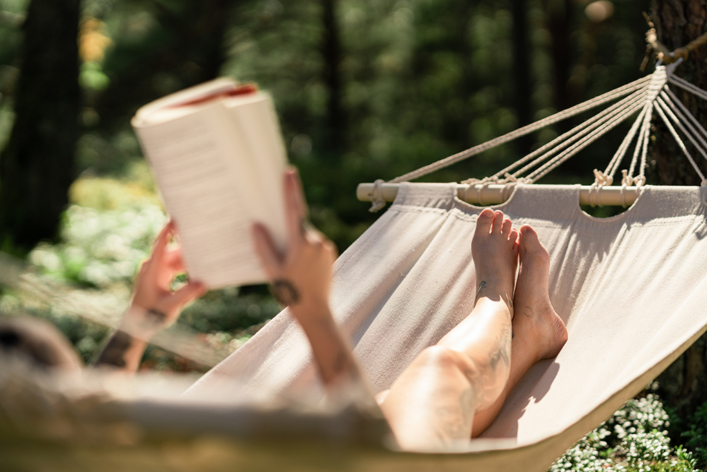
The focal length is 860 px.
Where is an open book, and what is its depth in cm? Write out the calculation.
Position in the image: (217, 174)
Endpoints: (200, 85), (238, 285)
Apparent size = √((238 − 200)² + (285 − 85)²) = 204 px
Physical size ≈ 20.0 cm
Depth = focal length × physical size / apparent size = 860 × 20.0 / 204 = 84.3 cm
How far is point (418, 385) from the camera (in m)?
1.063
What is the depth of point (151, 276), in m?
0.936
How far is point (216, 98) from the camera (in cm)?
83.7
